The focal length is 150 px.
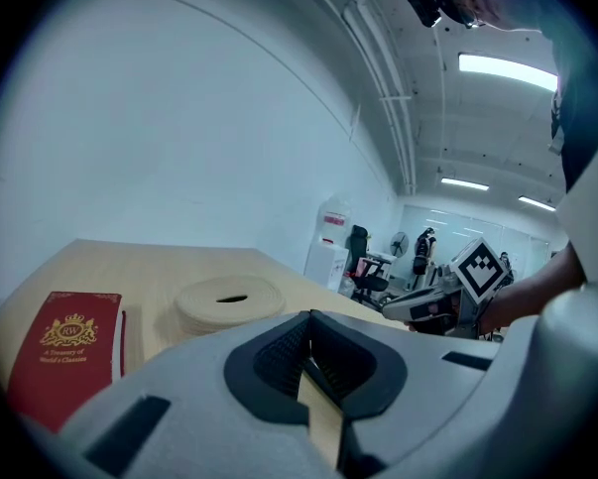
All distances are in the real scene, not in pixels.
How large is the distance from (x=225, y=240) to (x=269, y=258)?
28.8 cm

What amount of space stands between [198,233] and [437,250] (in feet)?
17.12

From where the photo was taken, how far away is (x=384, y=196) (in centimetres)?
305.8

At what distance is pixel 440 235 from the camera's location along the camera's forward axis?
331.3 centimetres

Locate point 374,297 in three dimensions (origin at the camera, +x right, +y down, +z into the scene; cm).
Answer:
(127.2, 98.5, 228.5)

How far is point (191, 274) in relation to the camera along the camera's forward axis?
45.4 cm

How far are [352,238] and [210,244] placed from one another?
1772mm

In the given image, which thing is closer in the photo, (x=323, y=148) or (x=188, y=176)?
(x=188, y=176)

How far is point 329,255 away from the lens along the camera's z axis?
4.361 feet

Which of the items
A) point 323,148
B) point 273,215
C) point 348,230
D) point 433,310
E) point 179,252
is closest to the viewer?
point 433,310

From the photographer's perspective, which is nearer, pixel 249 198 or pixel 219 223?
pixel 219 223

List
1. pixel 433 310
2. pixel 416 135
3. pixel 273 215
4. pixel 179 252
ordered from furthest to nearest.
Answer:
pixel 416 135
pixel 273 215
pixel 179 252
pixel 433 310

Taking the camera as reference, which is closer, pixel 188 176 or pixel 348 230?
pixel 188 176

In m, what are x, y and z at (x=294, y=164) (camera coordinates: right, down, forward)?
(-0.041, -0.583, 1.082)

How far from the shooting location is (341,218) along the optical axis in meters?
1.34

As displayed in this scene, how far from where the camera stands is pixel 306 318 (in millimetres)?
95

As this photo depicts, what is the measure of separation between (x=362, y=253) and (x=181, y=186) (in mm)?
2225

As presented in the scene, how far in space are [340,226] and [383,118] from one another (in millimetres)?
2521

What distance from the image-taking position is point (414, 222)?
3.95 meters

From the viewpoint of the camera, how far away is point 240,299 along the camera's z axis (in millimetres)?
286

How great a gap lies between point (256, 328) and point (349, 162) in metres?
1.97

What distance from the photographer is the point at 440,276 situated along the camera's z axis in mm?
192

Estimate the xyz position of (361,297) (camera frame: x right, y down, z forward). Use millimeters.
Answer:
(903, 843, 2002)
